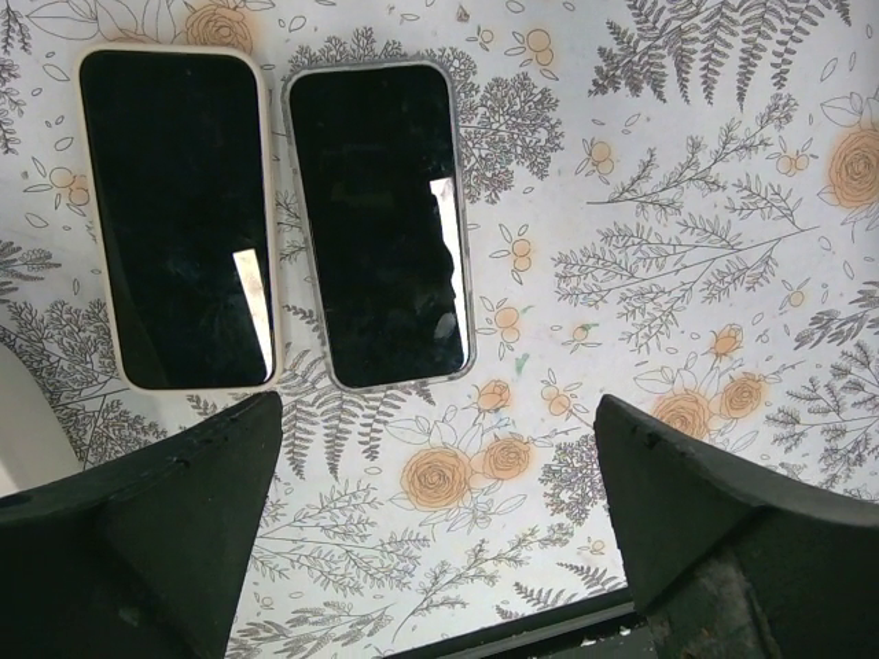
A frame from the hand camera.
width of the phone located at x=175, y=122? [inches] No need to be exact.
3 inches.

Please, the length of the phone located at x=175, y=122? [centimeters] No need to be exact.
15 centimeters.

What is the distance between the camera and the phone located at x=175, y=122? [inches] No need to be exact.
9 inches.

